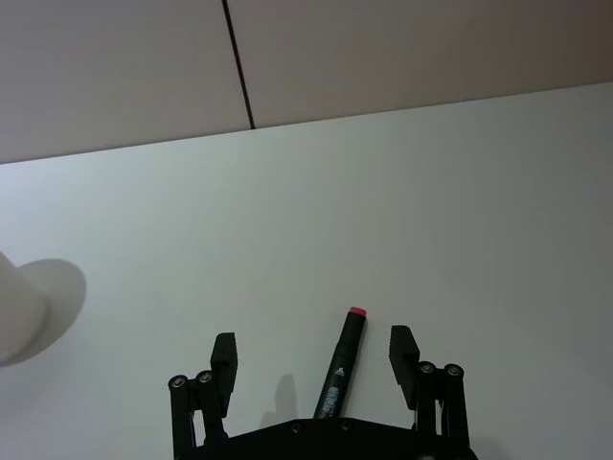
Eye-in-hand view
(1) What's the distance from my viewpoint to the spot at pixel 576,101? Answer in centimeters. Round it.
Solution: It's roughly 41 centimeters from the lens.
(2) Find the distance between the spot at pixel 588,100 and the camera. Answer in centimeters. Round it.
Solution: It's about 41 centimeters away.
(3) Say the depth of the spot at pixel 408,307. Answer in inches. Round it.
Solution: 11 inches or so.
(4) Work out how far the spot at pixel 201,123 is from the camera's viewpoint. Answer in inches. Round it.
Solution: I'd say 16 inches.
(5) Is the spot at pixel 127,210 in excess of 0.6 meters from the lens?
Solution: No
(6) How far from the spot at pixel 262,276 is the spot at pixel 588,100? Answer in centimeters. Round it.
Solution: Just about 40 centimeters.
